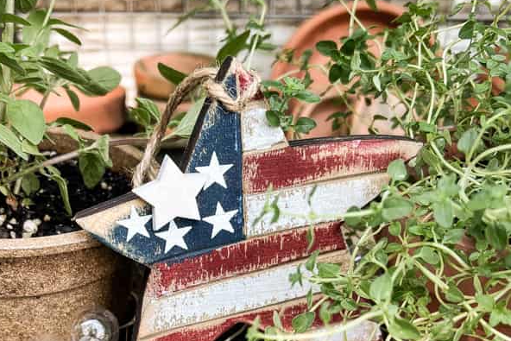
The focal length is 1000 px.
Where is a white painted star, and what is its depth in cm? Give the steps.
Pixel: (172, 194)
Edges: (153, 224), (187, 173)
Size in the image = √((187 - 153)² + (224 - 173)²) = 61 px
True size ≈ 2.3 cm
Depth = focal length × true size / size in the image = 1000 × 2.3 / 61 = 37.7 cm
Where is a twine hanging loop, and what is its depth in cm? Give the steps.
Pixel: (180, 95)
Edges: (132, 178), (242, 67)
Size in the image = √((242 - 132)² + (178 - 67)²) = 156 px
True size ≈ 5.9 cm
Depth = focal length × true size / size in the image = 1000 × 5.9 / 156 = 37.8 cm
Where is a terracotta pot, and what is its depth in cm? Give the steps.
Pixel: (317, 62)
Edges: (308, 136), (358, 3)
Size in the image = √((358 - 308)² + (136 - 3)²) = 142 px
True size ≈ 8.1 cm
Depth = focal length × true size / size in the image = 1000 × 8.1 / 142 = 57.0 cm
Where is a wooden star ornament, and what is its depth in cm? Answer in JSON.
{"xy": [236, 229], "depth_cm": 39.5}
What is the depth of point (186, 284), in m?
0.398
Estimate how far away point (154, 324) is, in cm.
40.0
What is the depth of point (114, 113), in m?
0.582
